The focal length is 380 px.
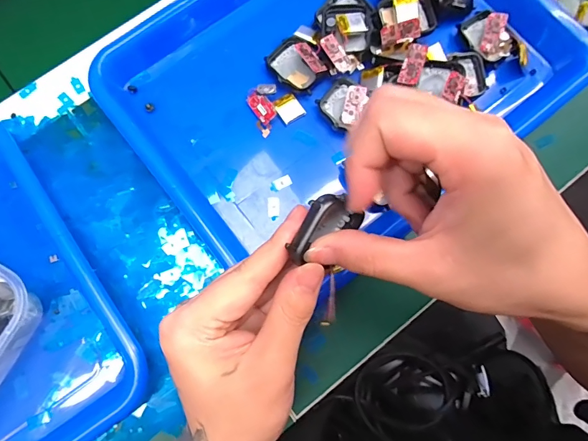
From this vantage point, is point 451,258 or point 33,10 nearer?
point 451,258

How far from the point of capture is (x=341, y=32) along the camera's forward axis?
0.997 feet

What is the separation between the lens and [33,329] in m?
0.257

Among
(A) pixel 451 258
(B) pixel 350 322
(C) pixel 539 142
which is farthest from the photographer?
(C) pixel 539 142

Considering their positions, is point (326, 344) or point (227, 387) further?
point (326, 344)

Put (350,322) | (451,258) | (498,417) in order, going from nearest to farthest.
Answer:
1. (451,258)
2. (350,322)
3. (498,417)

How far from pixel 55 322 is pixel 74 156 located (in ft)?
0.425

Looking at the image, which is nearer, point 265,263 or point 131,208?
point 265,263

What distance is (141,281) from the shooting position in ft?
0.902

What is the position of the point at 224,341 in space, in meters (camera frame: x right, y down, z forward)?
(-0.033, 0.057, 0.177)

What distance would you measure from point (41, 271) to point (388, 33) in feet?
1.057

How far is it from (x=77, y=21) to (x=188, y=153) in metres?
0.217

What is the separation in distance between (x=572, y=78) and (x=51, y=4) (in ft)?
1.520

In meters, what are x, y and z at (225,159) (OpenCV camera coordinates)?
(-0.055, -0.049, 0.298)

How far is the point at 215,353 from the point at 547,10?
1.198 ft

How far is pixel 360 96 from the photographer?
0.990 ft

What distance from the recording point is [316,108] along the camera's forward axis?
30.4 cm

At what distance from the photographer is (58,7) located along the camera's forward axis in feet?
1.170

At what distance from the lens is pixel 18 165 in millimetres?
262

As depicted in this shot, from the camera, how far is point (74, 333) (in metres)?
0.262

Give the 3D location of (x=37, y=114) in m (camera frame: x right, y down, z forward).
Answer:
(-0.210, -0.087, 0.296)

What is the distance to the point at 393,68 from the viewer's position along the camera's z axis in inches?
12.12

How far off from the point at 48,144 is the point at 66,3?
16.8 cm
